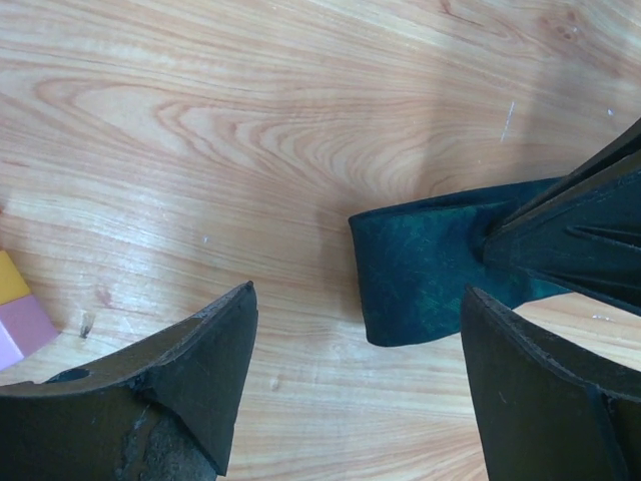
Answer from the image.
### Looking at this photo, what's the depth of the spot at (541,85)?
Estimated at 22.5cm.

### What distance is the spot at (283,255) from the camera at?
20.0cm.

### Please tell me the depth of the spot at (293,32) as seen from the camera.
The camera is 19.6cm from the spot at (293,32).

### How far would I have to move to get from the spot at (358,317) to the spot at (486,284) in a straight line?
I'd say 6.3cm.

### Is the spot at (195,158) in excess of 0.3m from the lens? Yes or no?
No

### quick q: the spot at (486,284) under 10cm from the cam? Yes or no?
No

